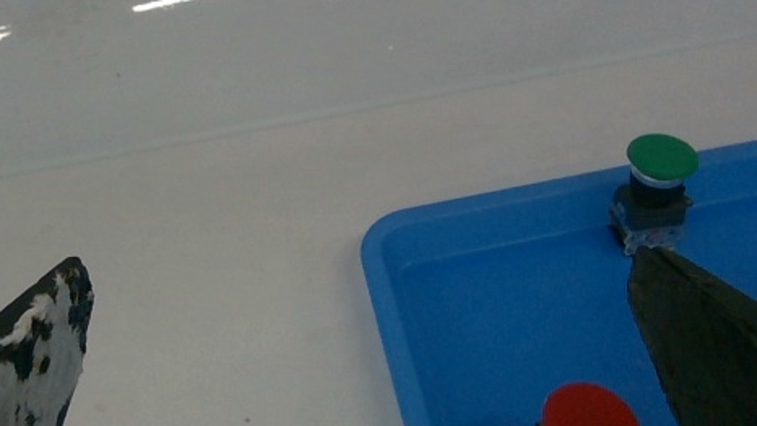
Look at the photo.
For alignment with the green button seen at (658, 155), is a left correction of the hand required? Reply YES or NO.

NO

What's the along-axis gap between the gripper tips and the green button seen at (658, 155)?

25.1 cm

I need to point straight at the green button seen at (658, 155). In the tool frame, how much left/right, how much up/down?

right: 20.2 cm and down: 14.1 cm

